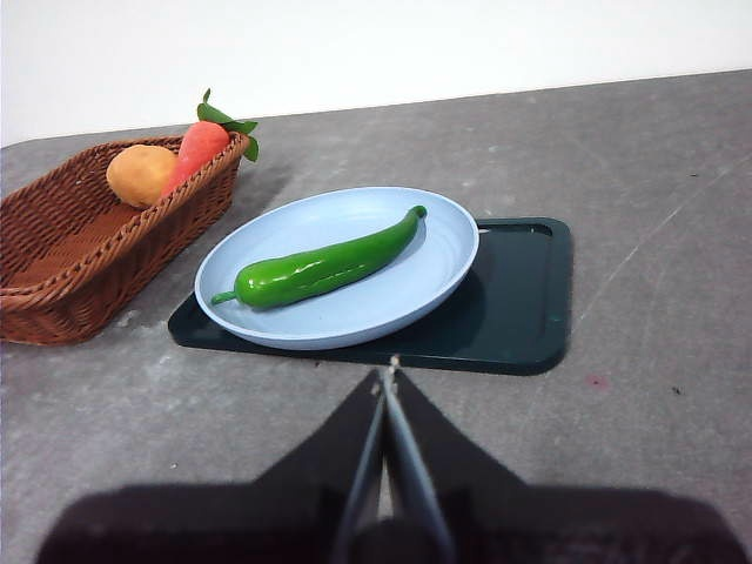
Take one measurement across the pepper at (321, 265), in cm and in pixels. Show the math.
Real size ≈ 3.0 cm
Edge pixels: (316, 250), (330, 290)
Apparent size = √((330 − 316)² + (290 − 250)²) = 42 px
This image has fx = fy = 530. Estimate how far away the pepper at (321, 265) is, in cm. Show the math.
Depth = focal length × real size / apparent size = 530 × 3.0 / 42 = 37.9 cm
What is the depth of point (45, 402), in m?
0.337
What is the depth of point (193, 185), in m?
0.431
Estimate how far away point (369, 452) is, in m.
0.097
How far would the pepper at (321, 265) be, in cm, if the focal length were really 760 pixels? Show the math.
Depth = focal length × real size / apparent size = 760 × 3.0 / 42 = 54.3 cm
